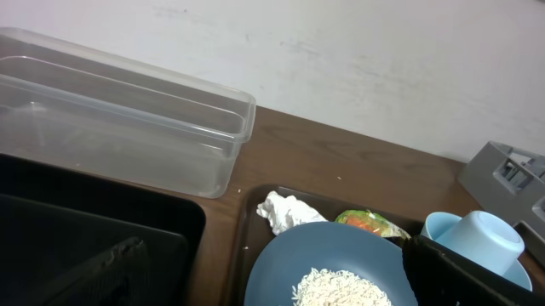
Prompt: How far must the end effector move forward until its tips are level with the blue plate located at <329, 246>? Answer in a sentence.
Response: The blue plate located at <329, 246> lies ahead of the gripper tips, along the gripper axis, by 14 centimeters.

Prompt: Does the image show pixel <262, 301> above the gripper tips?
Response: No.

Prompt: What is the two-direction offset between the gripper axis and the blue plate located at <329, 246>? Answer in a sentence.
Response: In the gripper's frame, pointing the fingers straight at the blue plate located at <329, 246> calls for a shift of 6 centimeters right and 13 centimeters down.

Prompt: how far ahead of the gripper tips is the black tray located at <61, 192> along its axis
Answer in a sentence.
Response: To be level with the black tray located at <61, 192>, the gripper must still advance 15 centimeters.

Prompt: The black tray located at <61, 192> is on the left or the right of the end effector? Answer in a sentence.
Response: In this image, the black tray located at <61, 192> sits on the gripper's left.

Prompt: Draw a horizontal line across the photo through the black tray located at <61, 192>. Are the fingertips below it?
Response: Yes.

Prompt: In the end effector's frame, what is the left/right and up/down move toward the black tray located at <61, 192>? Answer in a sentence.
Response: The sideways and vertical offset from the gripper's axis to the black tray located at <61, 192> is 20 centimeters left and 8 centimeters down.

